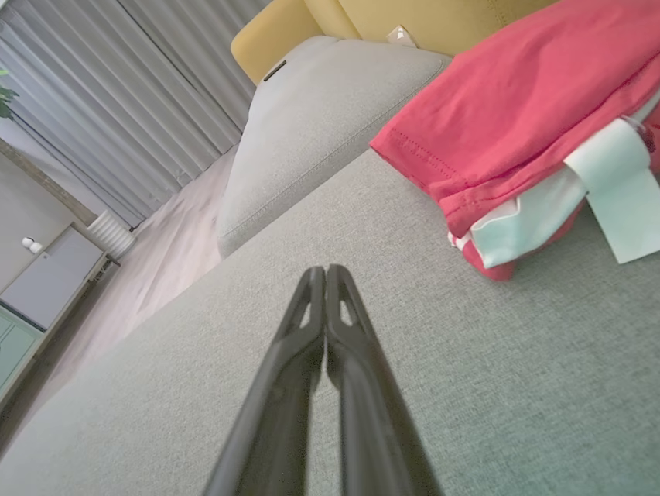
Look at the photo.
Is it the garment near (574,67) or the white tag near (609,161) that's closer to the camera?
white tag
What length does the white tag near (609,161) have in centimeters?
5.4
